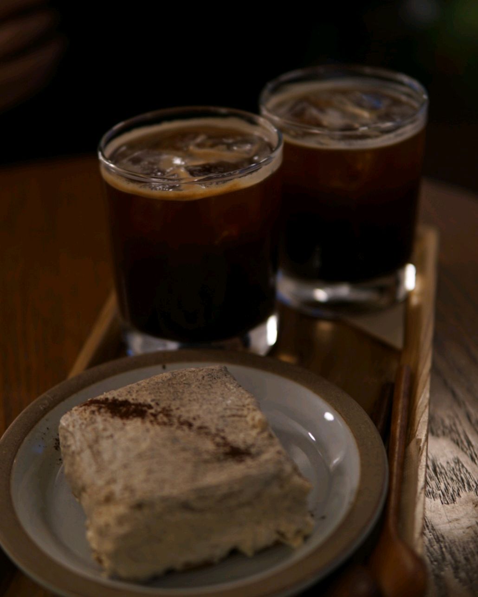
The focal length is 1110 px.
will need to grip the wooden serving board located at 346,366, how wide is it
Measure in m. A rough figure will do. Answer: Approximately 0.16 meters.
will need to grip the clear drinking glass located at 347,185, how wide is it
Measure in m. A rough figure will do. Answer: Approximately 0.07 meters.
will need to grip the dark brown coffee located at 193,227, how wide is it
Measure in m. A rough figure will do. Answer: Approximately 0.08 meters.
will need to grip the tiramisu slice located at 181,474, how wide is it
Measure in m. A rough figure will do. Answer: Approximately 0.09 meters.
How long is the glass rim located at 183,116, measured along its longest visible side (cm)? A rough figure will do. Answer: It's 9 centimeters long.
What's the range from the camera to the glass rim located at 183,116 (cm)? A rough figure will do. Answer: Looks like 55 centimeters.
